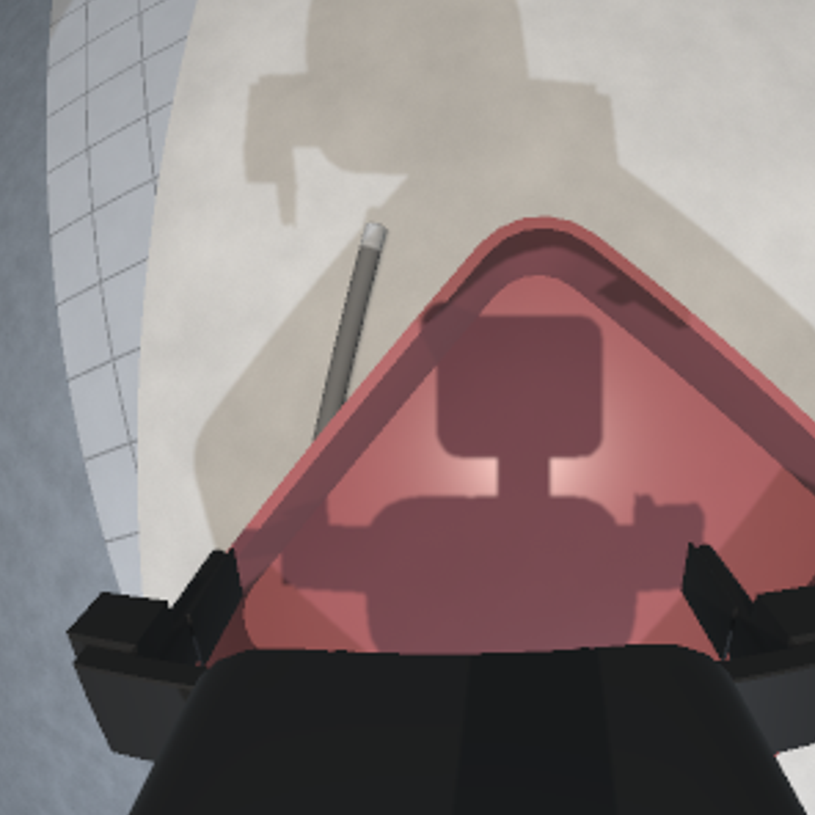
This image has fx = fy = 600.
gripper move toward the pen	43 mm left, 41 mm up, 117 mm forward
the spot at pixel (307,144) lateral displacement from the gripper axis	70 mm left
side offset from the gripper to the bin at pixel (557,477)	38 mm right
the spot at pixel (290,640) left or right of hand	left
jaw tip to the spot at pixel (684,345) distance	111 mm
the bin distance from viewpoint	229 mm
